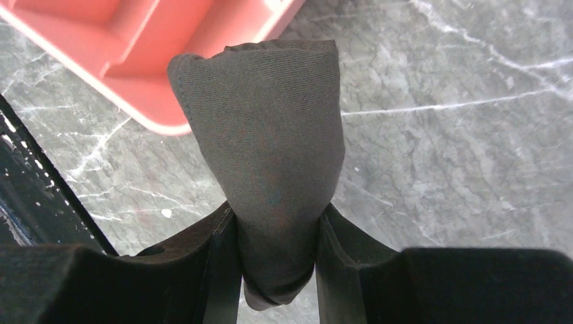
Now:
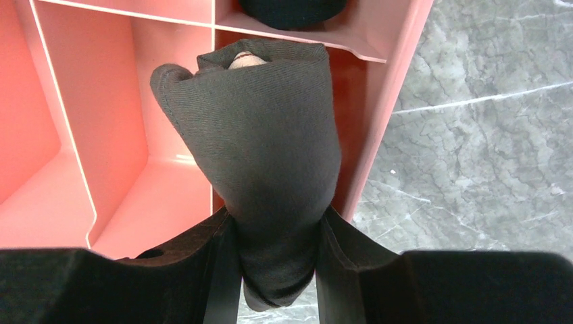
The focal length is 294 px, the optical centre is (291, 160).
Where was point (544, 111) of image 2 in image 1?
[477, 123]
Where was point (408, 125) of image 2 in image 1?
[367, 125]
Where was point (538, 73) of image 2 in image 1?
[465, 90]
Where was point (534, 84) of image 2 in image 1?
[464, 99]
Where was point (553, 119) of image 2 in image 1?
[486, 131]
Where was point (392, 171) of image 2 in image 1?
[356, 168]
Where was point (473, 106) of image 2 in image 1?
[418, 113]
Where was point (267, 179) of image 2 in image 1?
moved
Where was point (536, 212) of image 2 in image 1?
[493, 228]
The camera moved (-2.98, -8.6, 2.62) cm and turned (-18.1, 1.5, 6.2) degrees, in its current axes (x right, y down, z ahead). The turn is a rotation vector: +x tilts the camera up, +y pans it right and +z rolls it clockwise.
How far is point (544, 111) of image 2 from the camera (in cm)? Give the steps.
In image 1: (477, 123)
Lens distortion: small
With the camera's turn undone = (477, 123) rotated by (18.1, -1.5, -6.2) degrees = (475, 0)
Parallax in y = 0 − 111 = -111 px
Pixels from centre = 0 − 160 = -160 px
Depth = (focal length × move down − pixels from centre × move ahead) / parallax = (294 × (-8.6) − (-160) × 2.62) / (-111) = (-2528.4 − (-419.2)) / (-111) = -2109.2 / (-111) = 19.0 cm
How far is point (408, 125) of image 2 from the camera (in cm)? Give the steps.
In image 1: (367, 125)
Lens distortion: small
With the camera's turn undone = (367, 125) rotated by (18.1, -1.5, -6.2) degrees = (356, 16)
Parallax in y = 16 − 125 = -109 px
Pixels from centre = 16 − 160 = -144 px
Depth = (focal length × move down − pixels from centre × move ahead) / parallax = (294 × (-8.6) − (-144) × 2.62) / (-109) = (-2528.4 − (-377.28)) / (-109) = -2151.12 / (-109) = 19.7 cm
